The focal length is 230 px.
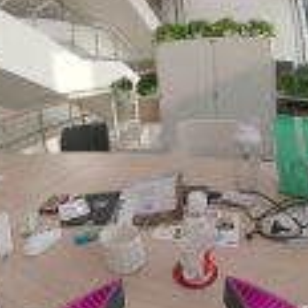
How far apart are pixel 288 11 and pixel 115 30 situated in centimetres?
535.4

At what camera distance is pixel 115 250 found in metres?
0.406

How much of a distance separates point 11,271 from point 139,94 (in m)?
3.233

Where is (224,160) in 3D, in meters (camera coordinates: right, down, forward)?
(0.319, 0.024, 1.026)

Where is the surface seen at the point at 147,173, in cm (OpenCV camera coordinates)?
(-2.8, 8.0, 95.1)

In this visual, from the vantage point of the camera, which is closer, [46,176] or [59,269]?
[59,269]

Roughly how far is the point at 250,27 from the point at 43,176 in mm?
2940

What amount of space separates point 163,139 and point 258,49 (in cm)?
179.8

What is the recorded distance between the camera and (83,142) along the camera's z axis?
1784mm

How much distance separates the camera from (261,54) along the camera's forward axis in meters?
2.487

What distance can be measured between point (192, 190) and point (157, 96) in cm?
275.4

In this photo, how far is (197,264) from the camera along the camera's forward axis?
1.191 ft

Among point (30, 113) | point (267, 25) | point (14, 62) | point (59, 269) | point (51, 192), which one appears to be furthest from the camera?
point (30, 113)

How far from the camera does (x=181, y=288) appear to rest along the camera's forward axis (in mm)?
374

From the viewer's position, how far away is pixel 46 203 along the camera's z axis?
0.750 metres

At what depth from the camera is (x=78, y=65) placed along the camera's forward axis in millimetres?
4628

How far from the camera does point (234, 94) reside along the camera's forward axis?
275.7 cm

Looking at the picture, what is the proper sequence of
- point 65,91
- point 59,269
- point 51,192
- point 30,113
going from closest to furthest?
point 59,269 → point 51,192 → point 30,113 → point 65,91

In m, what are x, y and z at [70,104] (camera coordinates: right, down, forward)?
(-1.833, -1.126, 4.803)

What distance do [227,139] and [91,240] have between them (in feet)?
2.789

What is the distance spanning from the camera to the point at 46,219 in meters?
0.669

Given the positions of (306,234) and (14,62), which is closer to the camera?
(306,234)

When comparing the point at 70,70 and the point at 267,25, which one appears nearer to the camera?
the point at 267,25
